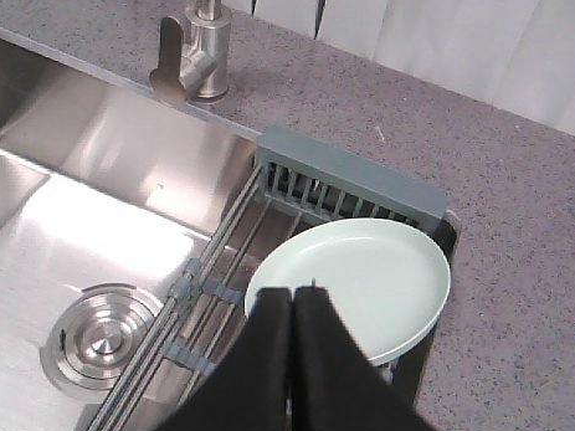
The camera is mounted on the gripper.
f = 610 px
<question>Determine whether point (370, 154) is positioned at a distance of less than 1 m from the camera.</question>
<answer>Yes.</answer>
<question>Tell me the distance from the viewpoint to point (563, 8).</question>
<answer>Roughly 0.580 m.</answer>
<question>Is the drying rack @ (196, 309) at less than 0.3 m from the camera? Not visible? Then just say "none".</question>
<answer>No.</answer>
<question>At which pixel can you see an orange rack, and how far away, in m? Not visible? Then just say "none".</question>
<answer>none</answer>
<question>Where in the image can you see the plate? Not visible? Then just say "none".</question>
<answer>(370, 285)</answer>
